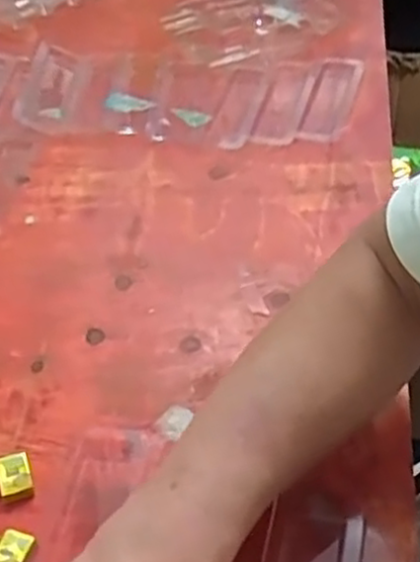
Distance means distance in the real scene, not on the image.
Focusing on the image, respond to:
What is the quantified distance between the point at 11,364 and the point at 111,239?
0.129 m

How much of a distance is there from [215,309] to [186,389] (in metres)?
0.069

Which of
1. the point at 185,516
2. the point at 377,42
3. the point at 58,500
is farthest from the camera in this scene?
the point at 377,42

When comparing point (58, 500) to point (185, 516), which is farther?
point (58, 500)

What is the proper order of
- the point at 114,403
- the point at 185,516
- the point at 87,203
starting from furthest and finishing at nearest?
the point at 87,203 > the point at 114,403 > the point at 185,516

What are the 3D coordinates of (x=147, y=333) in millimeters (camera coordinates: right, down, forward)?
(-40, 35, 481)

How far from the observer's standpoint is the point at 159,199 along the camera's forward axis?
587mm

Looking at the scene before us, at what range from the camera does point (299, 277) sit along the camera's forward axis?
511 millimetres

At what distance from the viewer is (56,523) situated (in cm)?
38.4

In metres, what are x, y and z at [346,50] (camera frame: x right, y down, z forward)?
(0.133, -0.219, 0.740)

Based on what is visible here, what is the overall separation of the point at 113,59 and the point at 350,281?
48.1cm

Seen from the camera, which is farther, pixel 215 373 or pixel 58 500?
pixel 215 373

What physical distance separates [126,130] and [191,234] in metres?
0.169

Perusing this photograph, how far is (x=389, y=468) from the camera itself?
0.389 metres

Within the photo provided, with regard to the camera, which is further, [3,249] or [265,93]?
[265,93]

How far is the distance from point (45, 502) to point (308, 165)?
351 mm

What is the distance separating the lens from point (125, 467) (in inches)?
15.99

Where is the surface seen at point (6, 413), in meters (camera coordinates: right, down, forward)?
(-0.121, 0.079, 0.439)

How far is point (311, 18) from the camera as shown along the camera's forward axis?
78.1 centimetres

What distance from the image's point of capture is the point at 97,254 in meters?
0.538

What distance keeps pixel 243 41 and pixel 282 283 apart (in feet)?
1.098

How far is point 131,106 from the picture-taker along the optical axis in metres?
0.690

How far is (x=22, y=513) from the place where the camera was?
38.7cm
